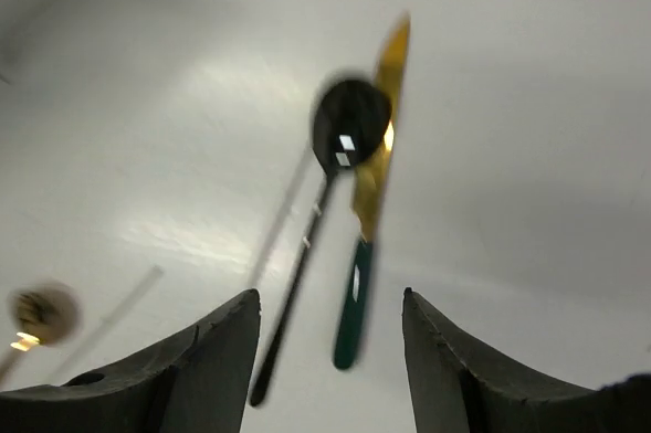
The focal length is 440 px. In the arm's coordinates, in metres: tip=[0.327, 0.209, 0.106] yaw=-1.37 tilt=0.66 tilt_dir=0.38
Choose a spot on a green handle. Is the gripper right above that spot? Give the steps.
Green handle: pixel (354, 303)
Going straight down, the gripper lands at: (363, 241)
Error right in the image ≈ -0.005 m
Error up in the image ≈ -0.037 m
Image right, in the arm's axes = (cos(yaw), sin(yaw)) = (cos(-1.37), sin(-1.37)) = (0.199, -0.980)
Image up, in the arm's axes = (-sin(yaw), cos(yaw)) = (0.980, 0.199)
Move = error right × image right + error up × image up = -0.005 × (0.199, -0.980) + (-0.037) × (0.980, 0.199) = (-0.037, -0.002) m
Target = tip + move = (0.327, 0.209) + (-0.037, -0.002) = (0.290, 0.207) m
Distance to move = √((-0.037)² + (-0.002)²) = 0.037 m
Lined up (within 0.02 m)? 0.037 ≥ 0.02, so no
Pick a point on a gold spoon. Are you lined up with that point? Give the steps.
Gold spoon: pixel (43, 314)
Going straight down, the gripper lands at: (363, 241)
Error right in the image ≈ -0.214 m
Error up in the image ≈ -0.055 m
Image right, in the arm's axes = (cos(yaw), sin(yaw)) = (cos(-1.37), sin(-1.37)) = (0.199, -0.980)
Image up, in the arm's axes = (-sin(yaw), cos(yaw)) = (0.980, 0.199)
Move = error right × image right + error up × image up = -0.214 × (0.199, -0.980) + (-0.055) × (0.980, 0.199) = (-0.096, 0.199) m
Target = tip + move = (0.327, 0.209) + (-0.096, 0.199) = (0.231, 0.408) m
Distance to move = √((-0.096)² + 0.199²) = 0.221 m
Lined up (within 0.02 m)? 0.221 ≥ 0.02, so no
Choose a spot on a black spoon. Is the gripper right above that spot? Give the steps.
Black spoon: pixel (350, 123)
Going straight down, the gripper lands at: (363, 241)
Error right in the image ≈ -0.005 m
Error up in the image ≈ 0.063 m
Image right, in the arm's axes = (cos(yaw), sin(yaw)) = (cos(-1.37), sin(-1.37)) = (0.199, -0.980)
Image up, in the arm's axes = (-sin(yaw), cos(yaw)) = (0.980, 0.199)
Move = error right × image right + error up × image up = -0.005 × (0.199, -0.980) + 0.063 × (0.980, 0.199) = (0.061, 0.017) m
Target = tip + move = (0.327, 0.209) + (0.061, 0.017) = (0.388, 0.226) m
Distance to move = √(0.061² + 0.017²) = 0.063 m
Lined up (within 0.02 m)? 0.063 ≥ 0.02, so no
